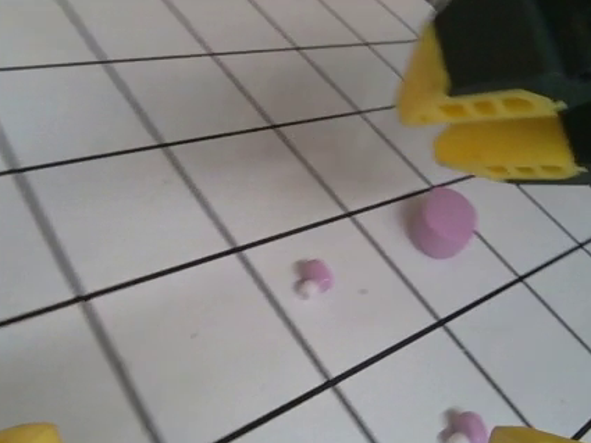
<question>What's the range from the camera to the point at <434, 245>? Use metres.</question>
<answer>About 0.394 metres.</answer>
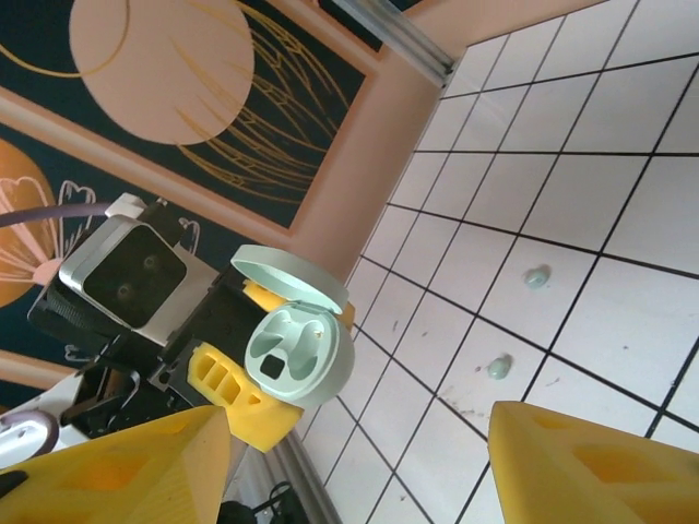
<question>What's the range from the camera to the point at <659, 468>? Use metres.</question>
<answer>About 0.063 metres.</answer>
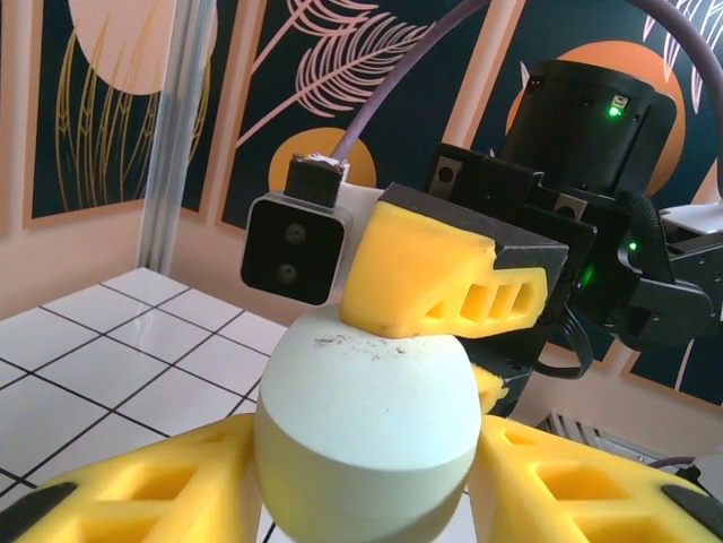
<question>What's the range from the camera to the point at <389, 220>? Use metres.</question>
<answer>About 0.111 metres.</answer>
